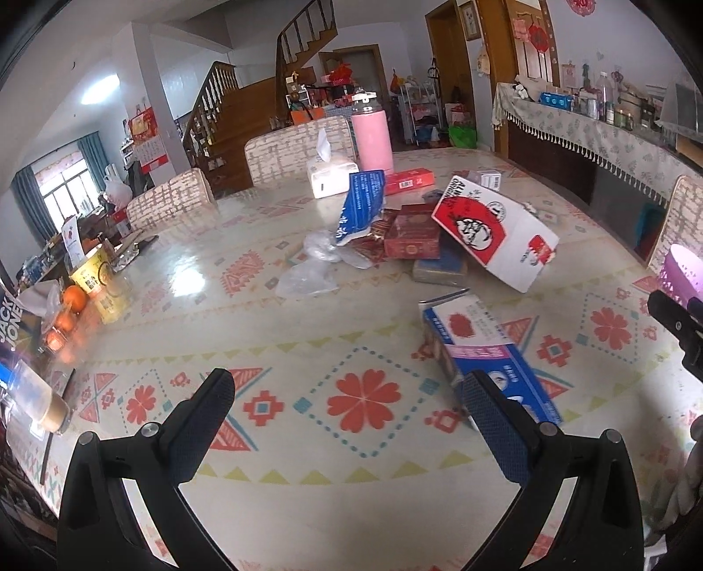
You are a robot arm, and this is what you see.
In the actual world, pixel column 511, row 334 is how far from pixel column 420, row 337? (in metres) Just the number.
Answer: 0.08
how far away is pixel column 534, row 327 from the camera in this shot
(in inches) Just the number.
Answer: 8
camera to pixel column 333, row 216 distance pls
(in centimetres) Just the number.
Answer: 43
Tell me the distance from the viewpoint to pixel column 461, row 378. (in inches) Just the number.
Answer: 6
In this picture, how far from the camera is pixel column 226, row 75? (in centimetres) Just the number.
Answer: 329
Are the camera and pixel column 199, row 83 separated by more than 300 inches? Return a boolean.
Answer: false
